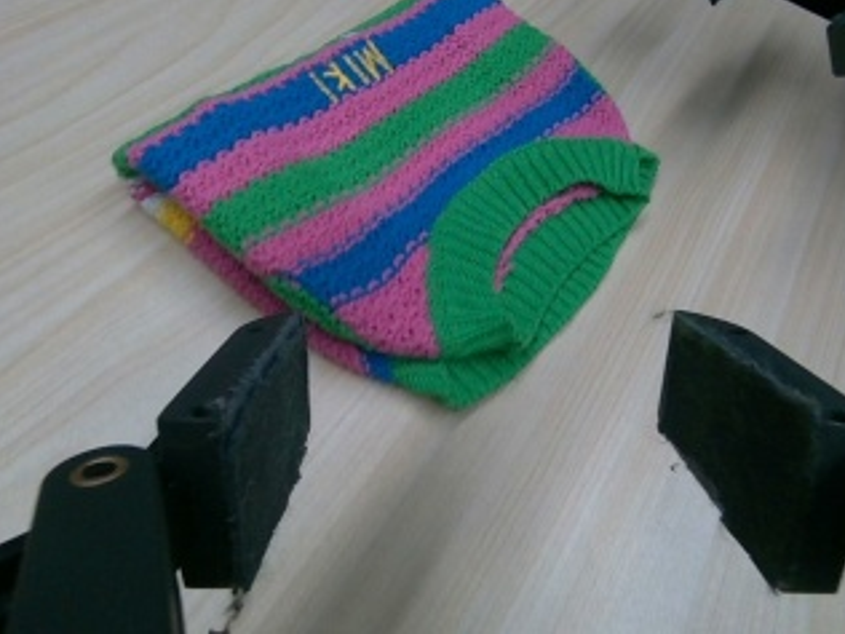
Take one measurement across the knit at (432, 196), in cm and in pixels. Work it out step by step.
Real size: about 12.9 cm
Opposite edges: (284, 66), (569, 317)
Size in pixels = sqrt((569 - 284)^2 + (317 - 66)^2) = 380 px
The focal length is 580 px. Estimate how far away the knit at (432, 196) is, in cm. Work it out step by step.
Depth = focal length * real size / size in pixels = 580 * 12.9 / 380 = 19.7 cm
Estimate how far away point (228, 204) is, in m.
0.163
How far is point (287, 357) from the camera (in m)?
0.087
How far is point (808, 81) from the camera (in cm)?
30.7
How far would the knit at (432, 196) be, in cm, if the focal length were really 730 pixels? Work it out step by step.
Depth = focal length * real size / size in pixels = 730 * 12.9 / 380 = 24.8 cm
